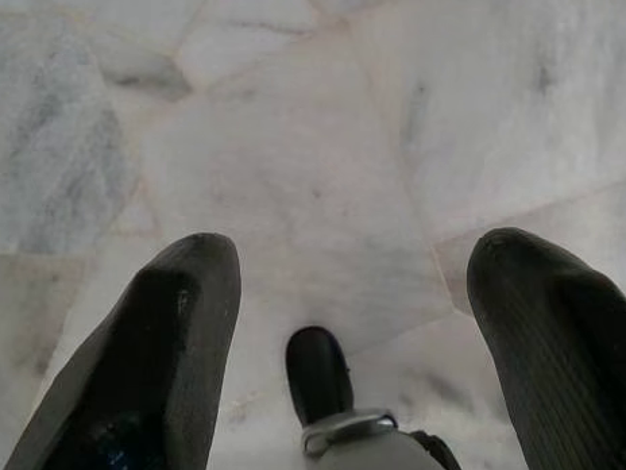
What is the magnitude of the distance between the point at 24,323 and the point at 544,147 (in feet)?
2.25

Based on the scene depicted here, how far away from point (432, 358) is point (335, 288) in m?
0.14

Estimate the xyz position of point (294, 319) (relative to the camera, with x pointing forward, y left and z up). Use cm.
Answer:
(67.7, 2.2, -10.3)

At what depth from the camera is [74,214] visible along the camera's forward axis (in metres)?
0.69

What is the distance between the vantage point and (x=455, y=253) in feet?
2.24

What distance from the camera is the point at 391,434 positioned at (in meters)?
0.40

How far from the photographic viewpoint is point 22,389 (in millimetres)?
675

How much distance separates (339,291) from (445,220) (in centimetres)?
15.9

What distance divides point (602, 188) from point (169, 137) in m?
0.56

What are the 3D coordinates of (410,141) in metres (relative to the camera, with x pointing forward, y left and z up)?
(0.696, -0.125, 0.119)

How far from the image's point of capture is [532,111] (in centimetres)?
70.0

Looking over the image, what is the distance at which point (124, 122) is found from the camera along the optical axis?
705 millimetres

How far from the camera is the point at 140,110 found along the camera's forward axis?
706 millimetres

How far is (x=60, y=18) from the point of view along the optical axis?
2.370ft

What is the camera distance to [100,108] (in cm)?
70.8

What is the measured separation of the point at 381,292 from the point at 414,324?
0.185ft

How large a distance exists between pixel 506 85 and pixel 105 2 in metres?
0.54

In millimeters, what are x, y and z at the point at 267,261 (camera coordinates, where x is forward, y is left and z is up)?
(684, 56, -33)
